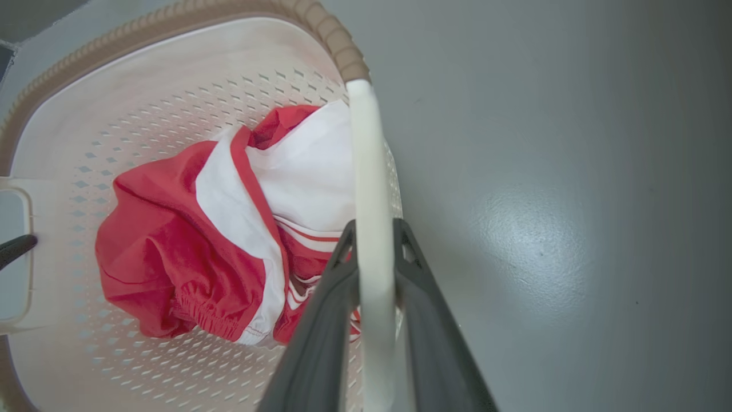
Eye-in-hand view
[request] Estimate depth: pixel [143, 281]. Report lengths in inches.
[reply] 8.0 in
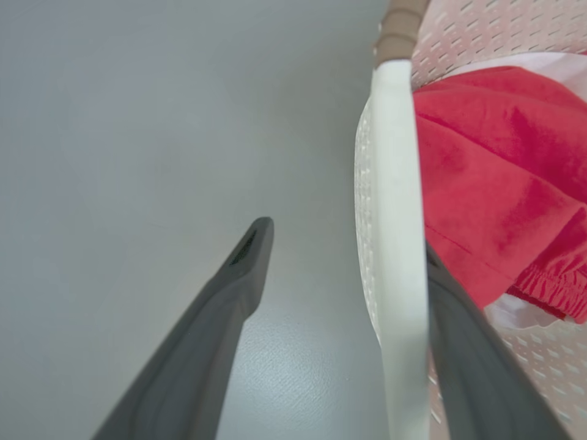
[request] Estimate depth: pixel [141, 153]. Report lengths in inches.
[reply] 8.5 in
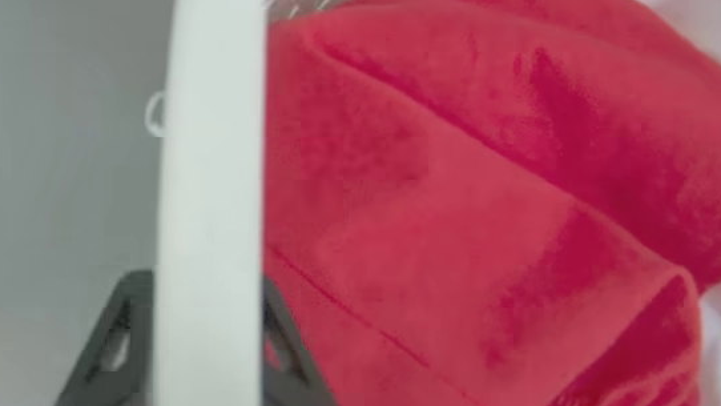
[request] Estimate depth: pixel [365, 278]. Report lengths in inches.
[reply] 5.0 in
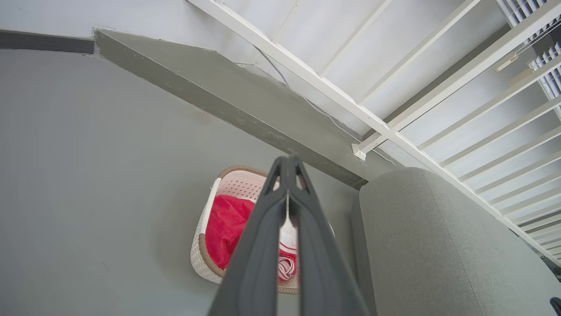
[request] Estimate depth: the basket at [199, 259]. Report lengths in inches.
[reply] 14.2 in
